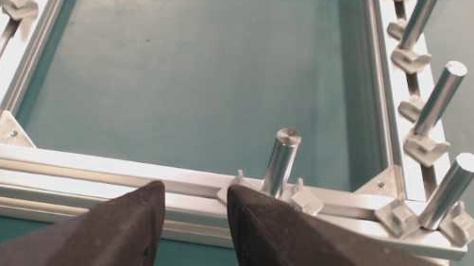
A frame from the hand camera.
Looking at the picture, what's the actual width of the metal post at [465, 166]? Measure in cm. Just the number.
1.2

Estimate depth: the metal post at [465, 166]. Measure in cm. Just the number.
28.7

